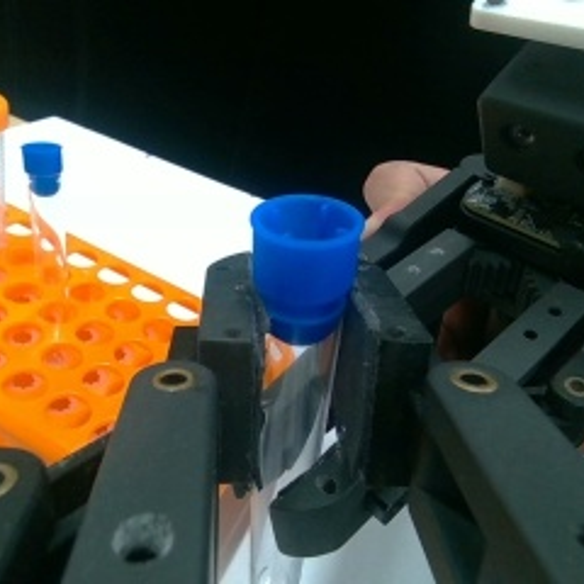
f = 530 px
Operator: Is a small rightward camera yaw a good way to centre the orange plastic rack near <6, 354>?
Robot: no
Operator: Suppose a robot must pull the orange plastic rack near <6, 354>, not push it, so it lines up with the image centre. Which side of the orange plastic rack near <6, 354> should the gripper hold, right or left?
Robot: right
